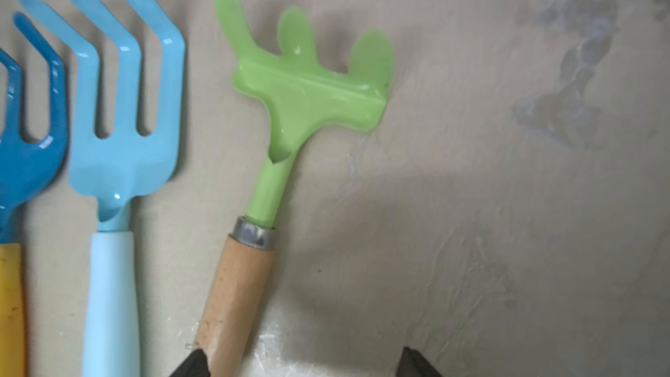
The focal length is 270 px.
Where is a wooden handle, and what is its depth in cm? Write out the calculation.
Pixel: (246, 263)
Endpoints: (198, 327), (246, 343)
Size in pixels = sqrt((246 - 198)^2 + (343 - 327)^2) = 51 px
Real size ≈ 2.3 cm
Distance = focal length * real size / size in pixels = 270 * 2.3 / 51 = 12.2 cm
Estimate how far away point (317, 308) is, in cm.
13.2
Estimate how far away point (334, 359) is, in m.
0.130
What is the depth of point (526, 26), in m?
0.115
